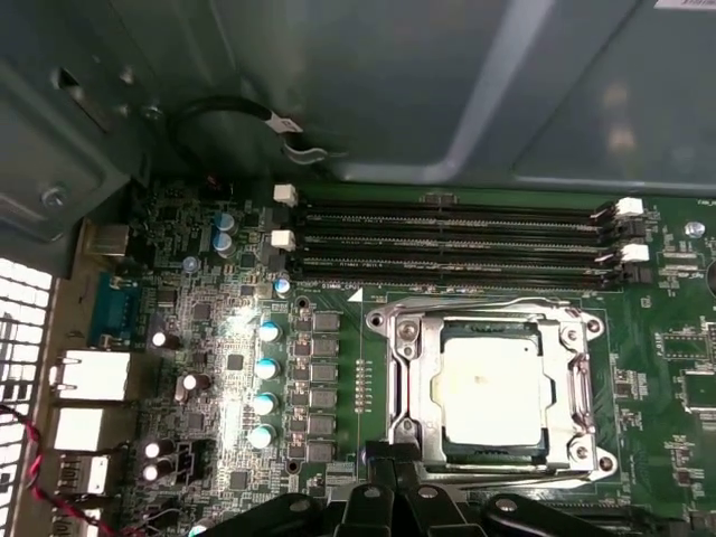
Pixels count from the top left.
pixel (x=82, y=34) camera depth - 11.7 centimeters
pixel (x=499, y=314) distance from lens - 18.9 centimeters
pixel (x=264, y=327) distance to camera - 18.0 centimeters
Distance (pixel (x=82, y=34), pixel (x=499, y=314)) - 17.3 centimeters
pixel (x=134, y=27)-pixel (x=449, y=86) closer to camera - pixel (x=134, y=27)
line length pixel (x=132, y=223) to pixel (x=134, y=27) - 9.3 centimeters
